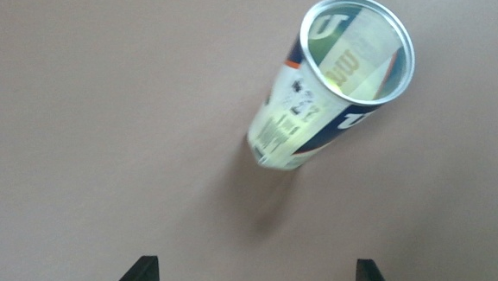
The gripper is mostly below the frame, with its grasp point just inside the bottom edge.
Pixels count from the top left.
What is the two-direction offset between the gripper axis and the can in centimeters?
Right by 6.7 cm, then up by 12.2 cm
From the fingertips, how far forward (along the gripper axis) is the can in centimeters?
Roughly 12.3 cm
